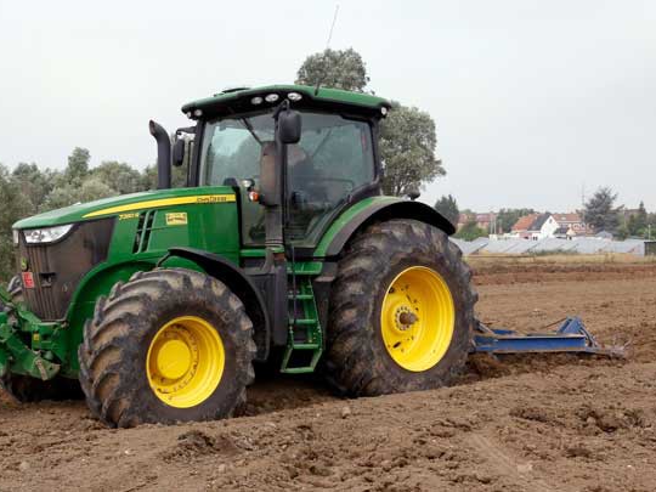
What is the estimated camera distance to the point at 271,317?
6609 millimetres

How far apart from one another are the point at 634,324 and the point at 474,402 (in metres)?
6.63

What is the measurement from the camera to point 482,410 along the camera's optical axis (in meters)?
6.00

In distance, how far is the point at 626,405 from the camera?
6.23 meters

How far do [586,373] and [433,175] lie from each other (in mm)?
34934

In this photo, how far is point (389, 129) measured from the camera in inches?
1438

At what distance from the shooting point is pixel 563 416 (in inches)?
230

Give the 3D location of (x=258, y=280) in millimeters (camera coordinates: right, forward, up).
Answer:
(-544, 6706, -265)

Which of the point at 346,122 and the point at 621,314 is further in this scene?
the point at 621,314

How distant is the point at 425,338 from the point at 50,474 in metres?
3.83

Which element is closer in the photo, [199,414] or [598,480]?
[598,480]

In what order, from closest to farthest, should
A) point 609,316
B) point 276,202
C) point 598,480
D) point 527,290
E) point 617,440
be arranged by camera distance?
point 598,480 → point 617,440 → point 276,202 → point 609,316 → point 527,290

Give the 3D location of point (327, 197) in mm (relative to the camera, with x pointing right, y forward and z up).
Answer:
(-5, 7370, 417)

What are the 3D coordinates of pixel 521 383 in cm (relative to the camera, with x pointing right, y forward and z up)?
(162, 713, -115)

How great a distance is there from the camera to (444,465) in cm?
468

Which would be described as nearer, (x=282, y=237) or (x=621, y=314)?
(x=282, y=237)

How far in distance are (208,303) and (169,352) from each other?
0.43 meters

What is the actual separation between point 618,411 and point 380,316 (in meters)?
2.01

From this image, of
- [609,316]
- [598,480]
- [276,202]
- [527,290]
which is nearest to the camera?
[598,480]

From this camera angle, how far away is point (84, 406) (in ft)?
22.1

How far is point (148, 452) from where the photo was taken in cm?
486

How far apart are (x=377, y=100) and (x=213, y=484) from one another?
4335mm

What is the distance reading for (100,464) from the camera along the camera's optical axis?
4.73 m
